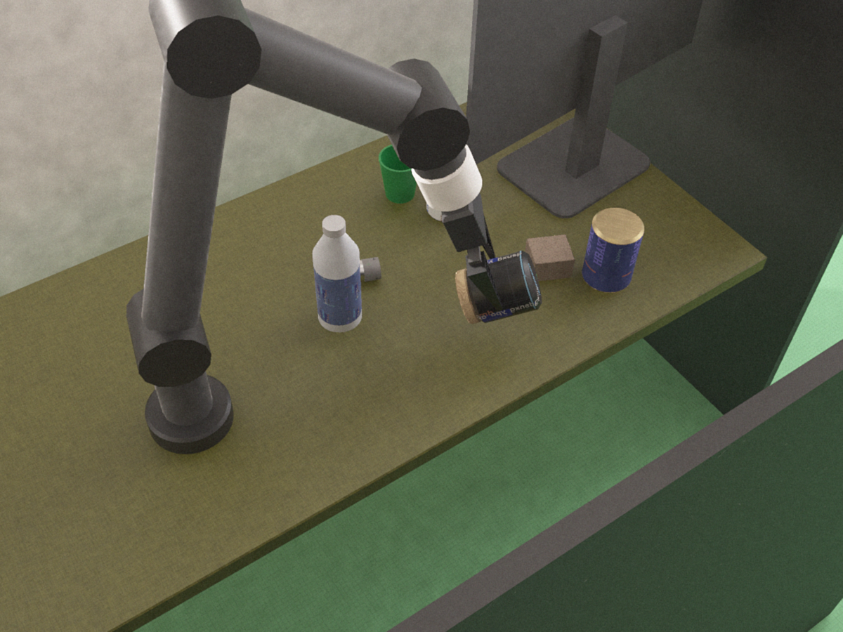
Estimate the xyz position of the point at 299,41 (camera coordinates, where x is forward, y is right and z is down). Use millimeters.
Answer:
(941, -115, -260)

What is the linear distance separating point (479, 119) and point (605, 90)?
9.69 inches

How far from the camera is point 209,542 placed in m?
1.199

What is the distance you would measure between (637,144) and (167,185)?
46.65 inches

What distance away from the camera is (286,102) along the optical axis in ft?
5.443

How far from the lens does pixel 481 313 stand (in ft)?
4.280

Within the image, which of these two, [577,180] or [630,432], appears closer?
[577,180]

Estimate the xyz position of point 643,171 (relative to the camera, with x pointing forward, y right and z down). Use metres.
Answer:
(1.645, 0.368, -0.239)

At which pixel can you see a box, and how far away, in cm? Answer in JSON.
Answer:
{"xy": [551, 257], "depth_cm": 146.4}

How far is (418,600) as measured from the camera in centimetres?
180.3

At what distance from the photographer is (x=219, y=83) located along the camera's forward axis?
89.2cm

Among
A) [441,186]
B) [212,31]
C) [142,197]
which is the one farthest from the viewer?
[142,197]

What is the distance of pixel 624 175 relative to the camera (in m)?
1.628

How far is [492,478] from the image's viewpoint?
1.971 meters

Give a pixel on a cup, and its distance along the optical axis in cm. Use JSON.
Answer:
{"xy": [396, 177], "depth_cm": 153.7}

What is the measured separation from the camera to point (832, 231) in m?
1.617

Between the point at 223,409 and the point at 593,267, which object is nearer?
the point at 223,409

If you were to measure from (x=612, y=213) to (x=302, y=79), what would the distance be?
2.033 feet

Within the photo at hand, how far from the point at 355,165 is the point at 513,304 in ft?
1.584
